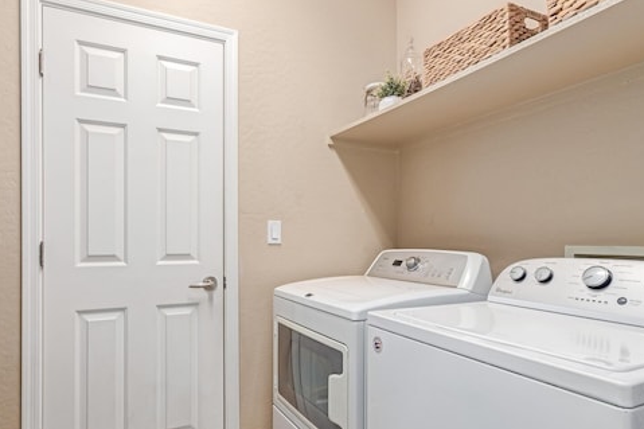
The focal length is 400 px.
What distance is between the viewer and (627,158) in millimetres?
1390

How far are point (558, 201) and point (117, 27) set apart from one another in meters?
1.90

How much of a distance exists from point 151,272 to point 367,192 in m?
1.20

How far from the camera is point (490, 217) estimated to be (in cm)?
182

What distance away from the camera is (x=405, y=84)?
191 centimetres

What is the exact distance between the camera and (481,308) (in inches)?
50.9

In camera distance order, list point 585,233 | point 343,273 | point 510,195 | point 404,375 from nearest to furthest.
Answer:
point 404,375, point 585,233, point 510,195, point 343,273

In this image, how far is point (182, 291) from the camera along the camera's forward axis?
1.73m

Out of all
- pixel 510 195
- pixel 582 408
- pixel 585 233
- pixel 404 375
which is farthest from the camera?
pixel 510 195

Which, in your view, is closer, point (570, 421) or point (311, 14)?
point (570, 421)

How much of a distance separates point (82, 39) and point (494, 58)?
5.09 feet

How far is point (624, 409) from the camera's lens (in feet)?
2.06

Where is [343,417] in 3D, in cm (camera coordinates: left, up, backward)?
(-7, -66, -127)

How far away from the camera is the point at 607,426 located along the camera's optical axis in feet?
2.11

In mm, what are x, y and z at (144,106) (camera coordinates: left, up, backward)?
(767, 460, -1707)

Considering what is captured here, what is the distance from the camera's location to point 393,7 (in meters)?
2.41

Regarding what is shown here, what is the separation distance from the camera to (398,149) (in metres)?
2.36

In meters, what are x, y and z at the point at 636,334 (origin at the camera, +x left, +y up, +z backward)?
(-0.72, -0.28, -0.95)

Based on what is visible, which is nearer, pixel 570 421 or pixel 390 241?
pixel 570 421

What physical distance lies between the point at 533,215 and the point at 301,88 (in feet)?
4.02

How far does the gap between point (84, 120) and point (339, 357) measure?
4.48 feet

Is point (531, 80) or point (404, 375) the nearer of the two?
point (404, 375)

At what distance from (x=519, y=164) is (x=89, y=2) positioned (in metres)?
1.87
